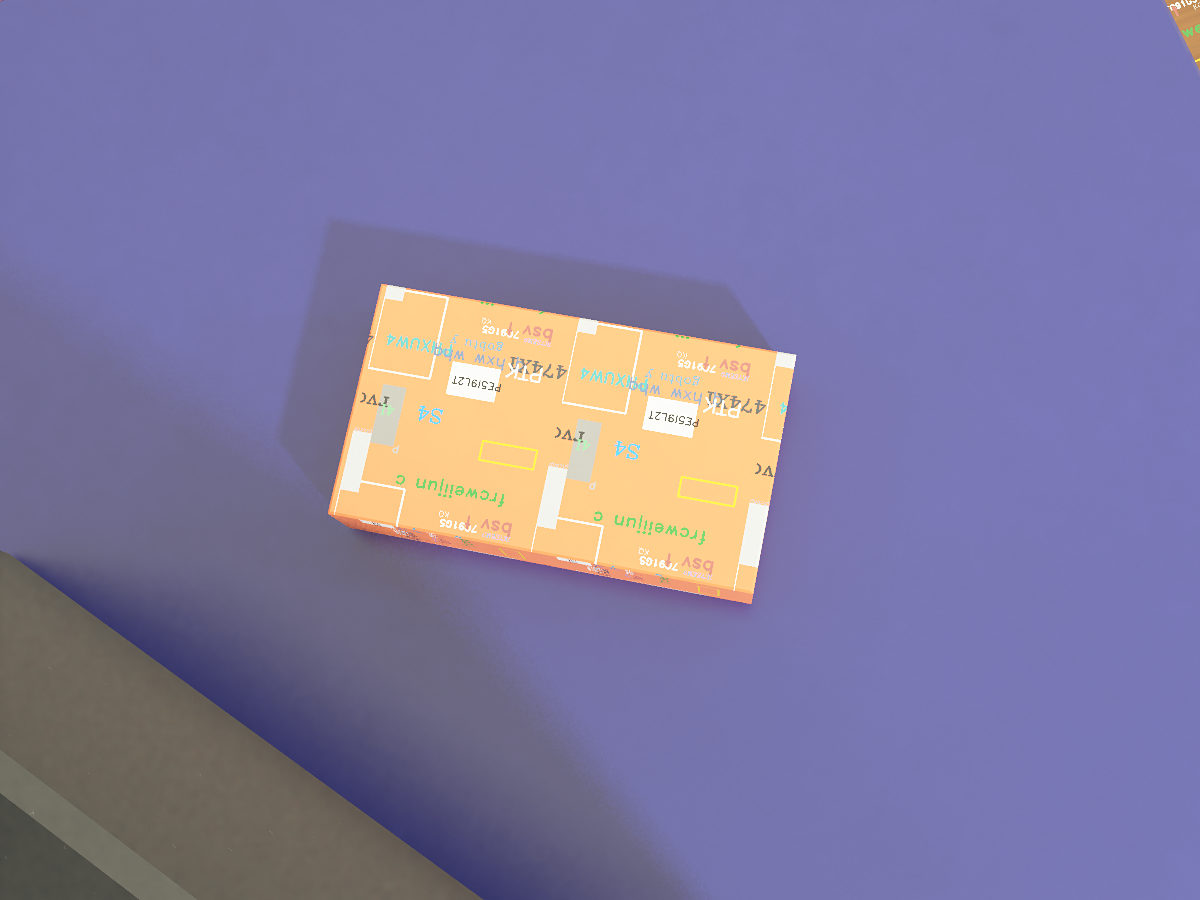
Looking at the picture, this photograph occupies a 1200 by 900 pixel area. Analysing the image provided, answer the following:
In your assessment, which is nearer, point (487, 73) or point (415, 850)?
point (415, 850)

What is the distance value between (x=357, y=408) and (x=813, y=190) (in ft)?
0.585

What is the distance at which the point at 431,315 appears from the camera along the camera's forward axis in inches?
20.74

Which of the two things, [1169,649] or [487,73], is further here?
[487,73]

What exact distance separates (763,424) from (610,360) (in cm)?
5.5

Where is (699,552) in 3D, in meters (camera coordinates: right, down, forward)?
(0.032, 0.033, 0.504)

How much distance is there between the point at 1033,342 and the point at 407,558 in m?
0.228

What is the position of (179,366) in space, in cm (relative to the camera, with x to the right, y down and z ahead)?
(-15.0, -3.0, 56.4)

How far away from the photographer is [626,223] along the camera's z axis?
56.2cm

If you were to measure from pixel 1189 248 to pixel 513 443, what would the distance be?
0.243m

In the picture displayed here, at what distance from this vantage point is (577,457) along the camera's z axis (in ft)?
1.684

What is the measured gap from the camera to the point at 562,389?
1.700 ft

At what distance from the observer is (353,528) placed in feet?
1.790

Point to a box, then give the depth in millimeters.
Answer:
[564, 442], 515 millimeters

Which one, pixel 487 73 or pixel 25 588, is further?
pixel 487 73

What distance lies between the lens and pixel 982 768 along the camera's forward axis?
51.4 cm

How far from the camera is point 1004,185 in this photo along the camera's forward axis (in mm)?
554

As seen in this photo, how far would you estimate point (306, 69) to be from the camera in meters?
0.583
